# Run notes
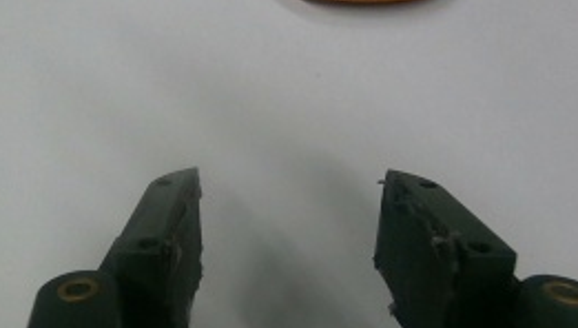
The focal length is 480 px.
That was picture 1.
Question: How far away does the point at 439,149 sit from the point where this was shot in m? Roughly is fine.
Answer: 0.16 m

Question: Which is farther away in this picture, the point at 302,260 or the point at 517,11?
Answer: the point at 517,11

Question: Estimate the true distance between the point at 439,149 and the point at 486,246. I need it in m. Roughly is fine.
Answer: 0.09 m

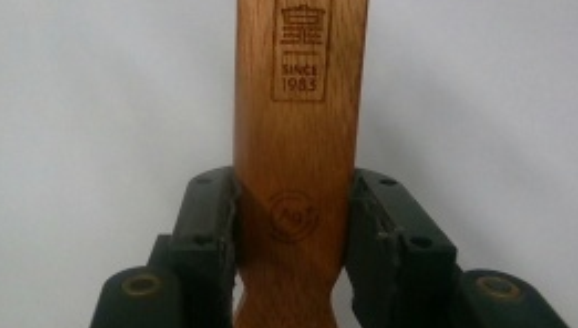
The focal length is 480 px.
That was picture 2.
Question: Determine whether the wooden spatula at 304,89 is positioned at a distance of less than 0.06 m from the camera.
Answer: no

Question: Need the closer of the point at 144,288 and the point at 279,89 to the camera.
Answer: the point at 144,288

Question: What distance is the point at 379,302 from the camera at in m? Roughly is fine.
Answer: 0.08 m

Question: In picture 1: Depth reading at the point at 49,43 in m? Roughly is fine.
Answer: 0.16 m

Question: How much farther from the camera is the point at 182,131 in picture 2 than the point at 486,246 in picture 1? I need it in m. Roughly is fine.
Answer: 0.11 m

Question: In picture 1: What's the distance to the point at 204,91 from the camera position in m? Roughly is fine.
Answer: 0.16 m

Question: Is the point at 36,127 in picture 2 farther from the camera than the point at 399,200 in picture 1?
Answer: yes

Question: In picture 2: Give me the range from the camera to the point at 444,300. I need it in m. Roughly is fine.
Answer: 0.08 m

